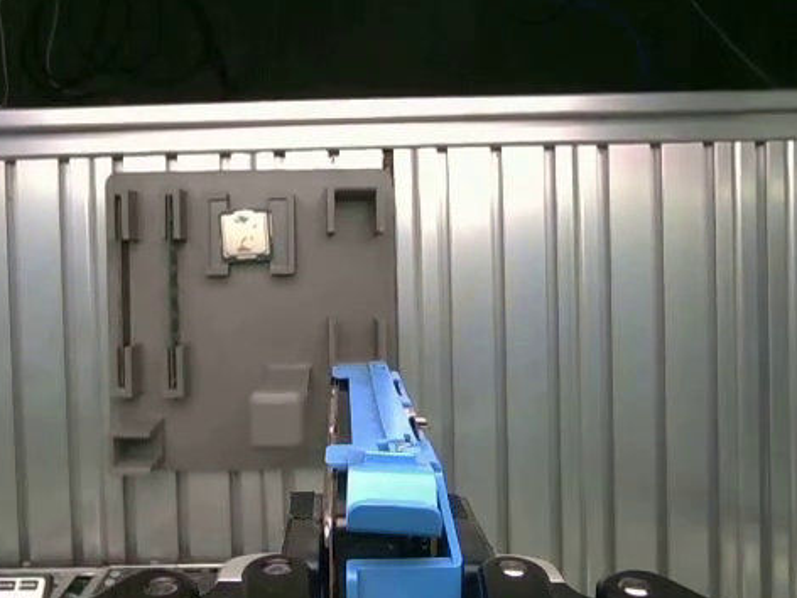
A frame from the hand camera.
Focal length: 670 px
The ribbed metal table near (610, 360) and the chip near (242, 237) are 28.7 centimetres apart.
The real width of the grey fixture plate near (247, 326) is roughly 20.6 centimetres.
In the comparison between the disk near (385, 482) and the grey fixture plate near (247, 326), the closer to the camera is the disk.
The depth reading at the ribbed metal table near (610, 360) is 49.8 centimetres.
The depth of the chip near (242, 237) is 47.3 centimetres.
